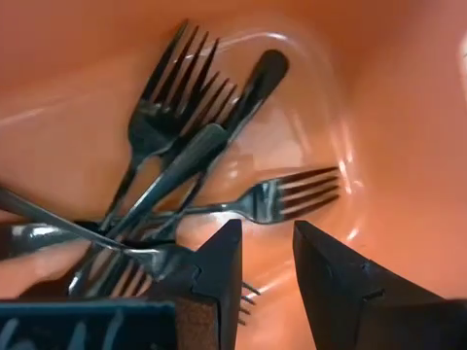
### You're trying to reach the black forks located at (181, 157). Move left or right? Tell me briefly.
Left for the black forks located at (181, 157).

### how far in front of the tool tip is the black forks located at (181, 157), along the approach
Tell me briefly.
Approx. 6.5 cm.

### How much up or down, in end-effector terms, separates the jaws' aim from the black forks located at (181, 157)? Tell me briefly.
Just 0.9 cm up.

